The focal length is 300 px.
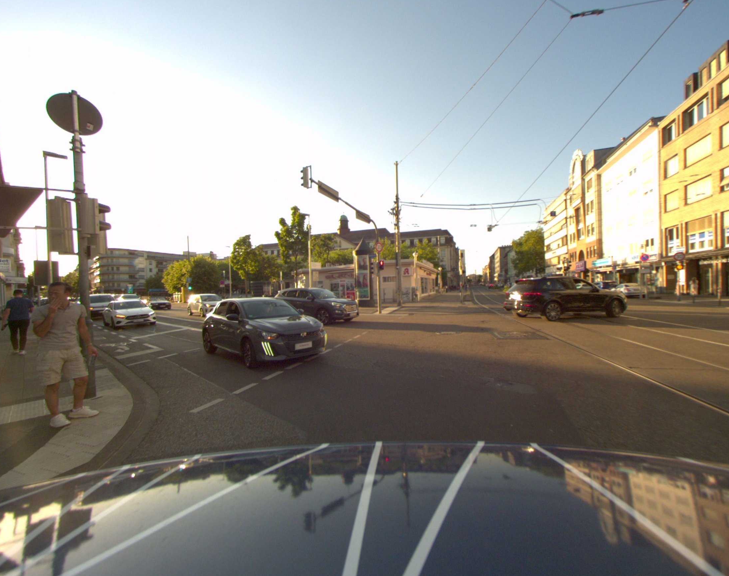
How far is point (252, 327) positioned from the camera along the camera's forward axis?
21.4ft

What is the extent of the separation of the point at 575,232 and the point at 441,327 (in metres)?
51.6

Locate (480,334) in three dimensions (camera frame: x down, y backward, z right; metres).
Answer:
(1.51, -9.64, 3.79)

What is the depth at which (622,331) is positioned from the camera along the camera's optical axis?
9.25 m

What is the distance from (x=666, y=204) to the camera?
27236mm

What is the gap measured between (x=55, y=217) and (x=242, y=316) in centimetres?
335

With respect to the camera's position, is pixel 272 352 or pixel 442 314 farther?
pixel 442 314

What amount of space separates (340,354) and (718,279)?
3049cm

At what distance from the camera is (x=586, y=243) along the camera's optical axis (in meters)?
45.0

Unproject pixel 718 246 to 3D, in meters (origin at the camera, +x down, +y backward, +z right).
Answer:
(-3.06, -21.26, 26.44)

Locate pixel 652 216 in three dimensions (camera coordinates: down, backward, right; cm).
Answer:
(-726, -2933, 2926)

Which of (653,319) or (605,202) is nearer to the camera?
(653,319)

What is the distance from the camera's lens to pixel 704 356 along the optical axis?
5.93 meters

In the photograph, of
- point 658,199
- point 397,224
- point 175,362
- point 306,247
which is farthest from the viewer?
point 658,199

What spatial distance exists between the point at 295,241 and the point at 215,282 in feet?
104

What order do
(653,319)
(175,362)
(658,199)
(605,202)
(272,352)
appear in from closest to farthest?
(272,352) → (175,362) → (653,319) → (658,199) → (605,202)

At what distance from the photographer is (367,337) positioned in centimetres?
994

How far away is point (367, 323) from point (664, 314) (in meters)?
13.9

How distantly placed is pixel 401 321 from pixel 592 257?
43243mm

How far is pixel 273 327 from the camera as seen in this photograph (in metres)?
6.46

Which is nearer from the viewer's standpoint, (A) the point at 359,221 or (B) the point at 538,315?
(B) the point at 538,315

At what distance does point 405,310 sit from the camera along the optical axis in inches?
799

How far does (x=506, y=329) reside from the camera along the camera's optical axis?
34.4ft
